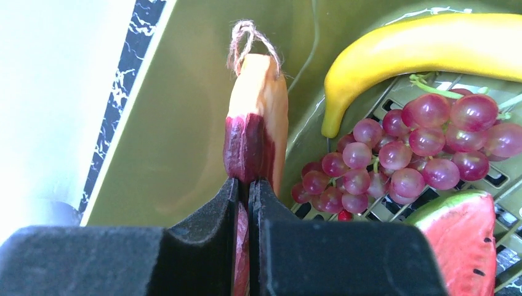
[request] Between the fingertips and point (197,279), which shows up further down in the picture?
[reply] point (197,279)
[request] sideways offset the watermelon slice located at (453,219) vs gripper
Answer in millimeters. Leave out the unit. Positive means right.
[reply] 116
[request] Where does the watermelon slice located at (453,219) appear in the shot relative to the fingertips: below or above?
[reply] below
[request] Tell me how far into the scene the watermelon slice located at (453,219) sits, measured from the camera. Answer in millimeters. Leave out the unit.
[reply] 147
